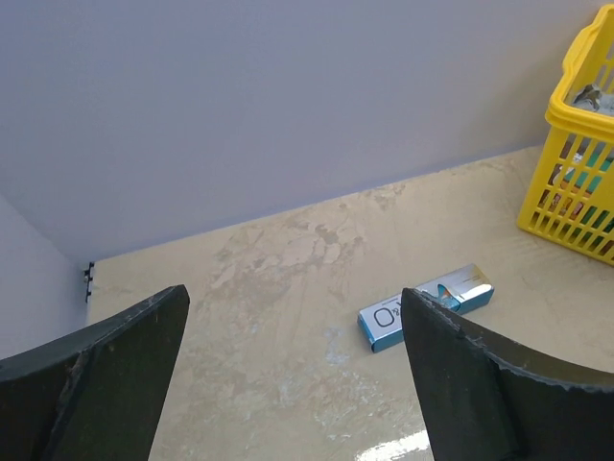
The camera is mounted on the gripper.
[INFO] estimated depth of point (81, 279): 63.2 centimeters
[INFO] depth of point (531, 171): 69.4 centimeters
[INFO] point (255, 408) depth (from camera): 47.7 centimeters
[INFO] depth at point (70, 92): 44.4 centimeters
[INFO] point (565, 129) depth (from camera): 43.1 centimeters
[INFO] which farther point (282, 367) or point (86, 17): point (282, 367)
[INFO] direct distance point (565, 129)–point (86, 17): 54.8 centimeters
